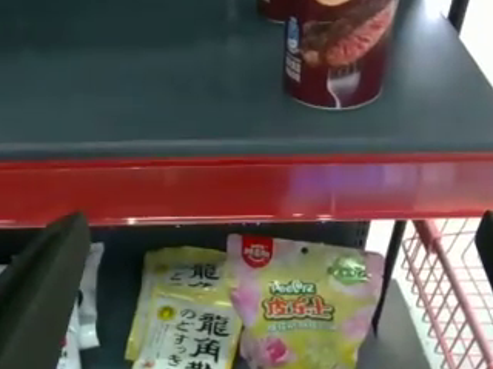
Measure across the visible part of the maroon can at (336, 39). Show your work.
Actual span ≈ 6.1 cm
Edges: (285, 39), (390, 39)
Span in the image = 390 − 285 = 105 px
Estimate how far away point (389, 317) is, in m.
1.258
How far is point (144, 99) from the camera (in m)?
0.338
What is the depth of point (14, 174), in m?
0.300
